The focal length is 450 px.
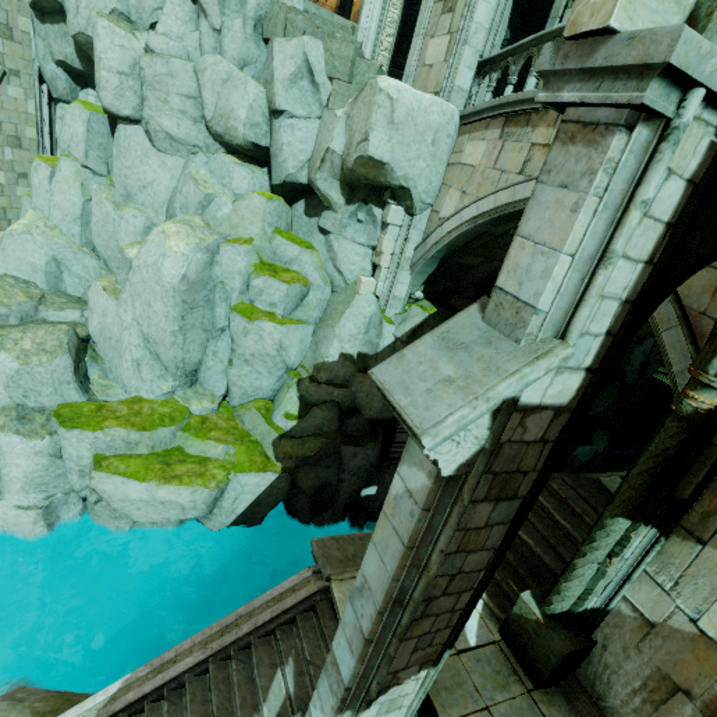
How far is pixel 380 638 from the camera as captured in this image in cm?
408

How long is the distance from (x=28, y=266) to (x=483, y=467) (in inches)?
714

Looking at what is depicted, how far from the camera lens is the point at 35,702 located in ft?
26.2

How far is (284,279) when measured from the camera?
45.6 feet

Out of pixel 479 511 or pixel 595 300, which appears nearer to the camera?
pixel 595 300

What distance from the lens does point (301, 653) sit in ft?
22.3

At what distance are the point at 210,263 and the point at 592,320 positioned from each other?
12560mm

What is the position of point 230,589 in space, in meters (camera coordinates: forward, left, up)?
(12.72, 3.77, -6.84)

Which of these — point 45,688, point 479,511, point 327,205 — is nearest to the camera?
point 479,511

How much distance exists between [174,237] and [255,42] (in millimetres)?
6140

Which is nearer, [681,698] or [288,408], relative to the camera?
[681,698]

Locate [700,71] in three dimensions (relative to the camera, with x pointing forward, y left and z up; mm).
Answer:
(2280, -1690, 1402)

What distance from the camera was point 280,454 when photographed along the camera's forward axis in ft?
44.6

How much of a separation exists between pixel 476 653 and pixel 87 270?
17.5 m

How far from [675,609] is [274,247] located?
1307cm

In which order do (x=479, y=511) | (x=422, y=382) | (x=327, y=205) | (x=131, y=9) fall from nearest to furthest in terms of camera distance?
1. (x=422, y=382)
2. (x=479, y=511)
3. (x=327, y=205)
4. (x=131, y=9)

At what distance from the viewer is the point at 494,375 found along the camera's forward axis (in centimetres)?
292

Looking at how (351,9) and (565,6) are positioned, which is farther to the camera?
(351,9)

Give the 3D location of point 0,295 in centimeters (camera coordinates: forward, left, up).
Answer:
(1427, 1117, 190)

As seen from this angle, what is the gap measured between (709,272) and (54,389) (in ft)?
48.1

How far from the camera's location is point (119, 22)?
14318mm

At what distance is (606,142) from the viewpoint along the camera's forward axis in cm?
259

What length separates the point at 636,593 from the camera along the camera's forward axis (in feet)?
19.3
